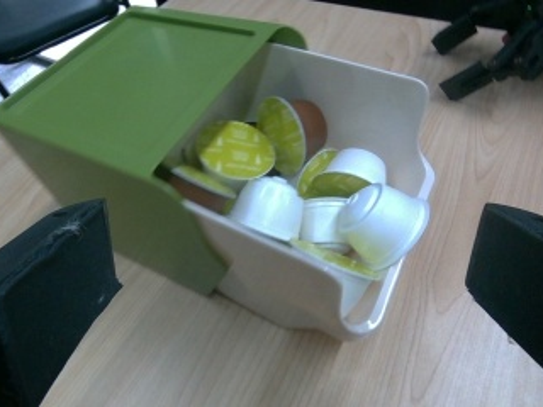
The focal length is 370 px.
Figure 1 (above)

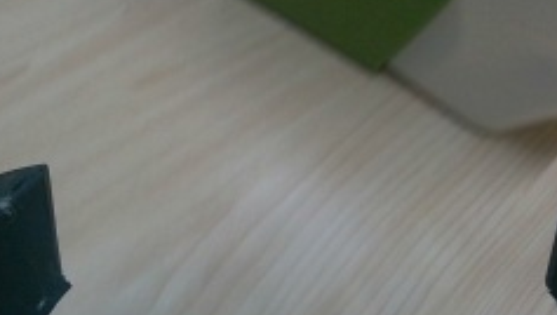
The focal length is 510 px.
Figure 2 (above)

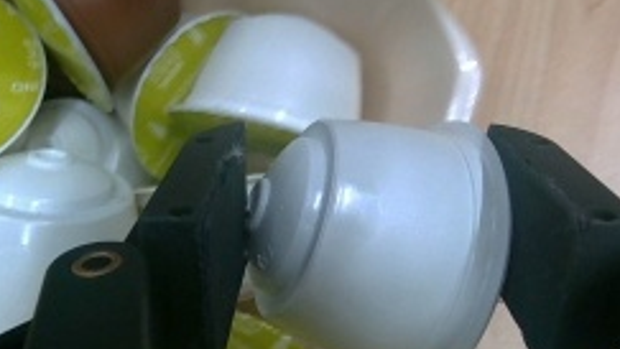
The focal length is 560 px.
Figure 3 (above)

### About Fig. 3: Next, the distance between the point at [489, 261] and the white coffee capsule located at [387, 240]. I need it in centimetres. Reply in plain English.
The straight-line distance between the point at [489, 261] and the white coffee capsule located at [387, 240] is 1.7 centimeters.

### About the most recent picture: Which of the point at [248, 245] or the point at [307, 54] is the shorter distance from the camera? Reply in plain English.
Weighing the point at [248, 245] against the point at [307, 54] for camera distance, the nearer is the point at [248, 245].

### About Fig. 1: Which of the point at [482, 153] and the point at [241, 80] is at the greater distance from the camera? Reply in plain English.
Given the point at [482, 153] and the point at [241, 80], the farther one from the lens is the point at [482, 153].

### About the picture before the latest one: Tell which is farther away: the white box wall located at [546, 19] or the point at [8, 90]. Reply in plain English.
Comparing the point at [8, 90] and the white box wall located at [546, 19], the more distant object is the point at [8, 90].

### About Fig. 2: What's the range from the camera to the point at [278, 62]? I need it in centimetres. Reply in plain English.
Seen from the camera, the point at [278, 62] lies at a depth of 28.2 centimeters.

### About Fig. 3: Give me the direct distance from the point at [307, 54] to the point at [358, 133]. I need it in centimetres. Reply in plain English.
The vector from the point at [307, 54] to the point at [358, 133] has a length of 4.5 centimeters.

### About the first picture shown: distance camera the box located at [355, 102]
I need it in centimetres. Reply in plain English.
In camera coordinates, the box located at [355, 102] has a depth of 24.4 centimeters.

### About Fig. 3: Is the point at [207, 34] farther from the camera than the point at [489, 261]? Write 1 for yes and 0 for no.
1

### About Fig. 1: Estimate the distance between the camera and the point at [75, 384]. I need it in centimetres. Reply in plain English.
The distance from the camera to the point at [75, 384] comes out to 23.3 centimeters.

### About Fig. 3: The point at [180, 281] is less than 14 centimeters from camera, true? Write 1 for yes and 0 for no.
1

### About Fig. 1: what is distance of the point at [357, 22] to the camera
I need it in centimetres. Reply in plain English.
Measured from the camera, the point at [357, 22] is 47.3 centimeters away.

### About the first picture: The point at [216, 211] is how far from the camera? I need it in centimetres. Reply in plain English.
Relative to the camera, the point at [216, 211] sits at a depth of 21.3 centimeters.

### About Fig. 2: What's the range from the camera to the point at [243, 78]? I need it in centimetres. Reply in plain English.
In camera coordinates, the point at [243, 78] has a depth of 27.3 centimeters.

